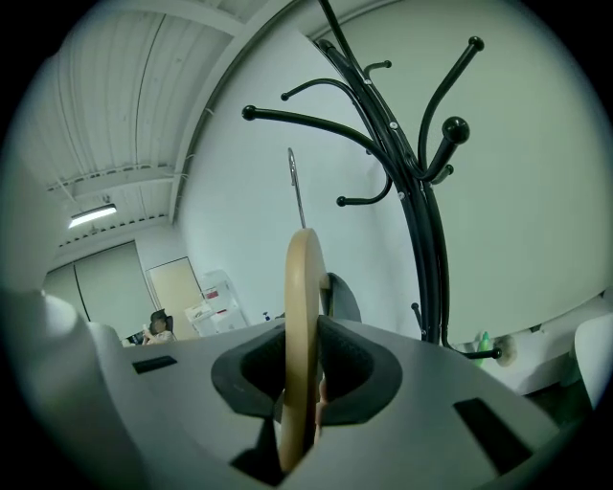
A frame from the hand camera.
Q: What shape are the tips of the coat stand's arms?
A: Round, like balls
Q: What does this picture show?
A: A gripper holds a wooden hanger with a metal hook in front of a black coat stand in a white-walled room.
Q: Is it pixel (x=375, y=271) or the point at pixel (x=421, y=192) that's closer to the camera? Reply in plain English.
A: Going with the point at pixel (x=421, y=192).
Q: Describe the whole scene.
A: A wide fisheye view shows a gripper with dark fingertips holding a light wooden hanger upright. A black coat stand with curved, ball-tipped arms rises just behind it, against pale walls. In the background on the left, a person in a dark hat is partly visible under a lit ceiling lamp.
